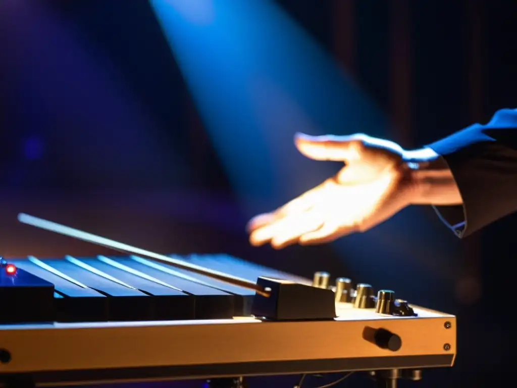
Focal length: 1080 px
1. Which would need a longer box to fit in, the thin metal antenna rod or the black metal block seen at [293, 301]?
The thin metal antenna rod.
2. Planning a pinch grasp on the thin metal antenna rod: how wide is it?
0.6 centimeters.
